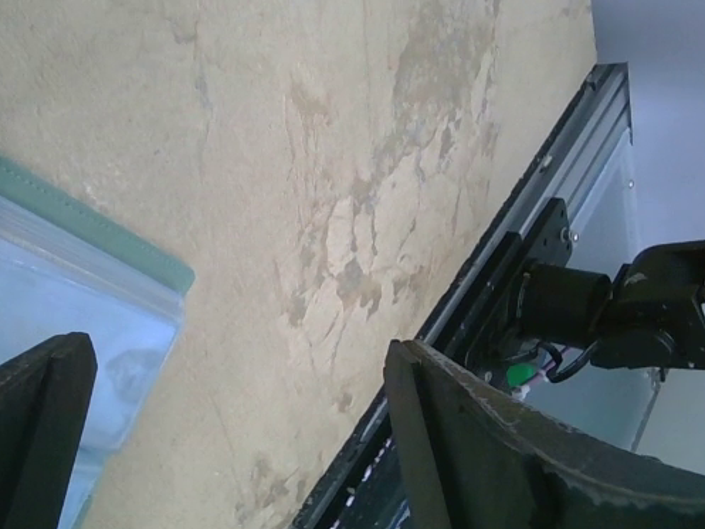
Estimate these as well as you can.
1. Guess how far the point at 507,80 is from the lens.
19.0 inches
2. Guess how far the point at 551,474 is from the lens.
2.9 inches
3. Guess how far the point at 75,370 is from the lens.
5.0 inches
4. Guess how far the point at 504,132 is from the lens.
19.3 inches
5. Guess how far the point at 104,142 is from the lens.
8.7 inches
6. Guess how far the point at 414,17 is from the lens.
14.6 inches
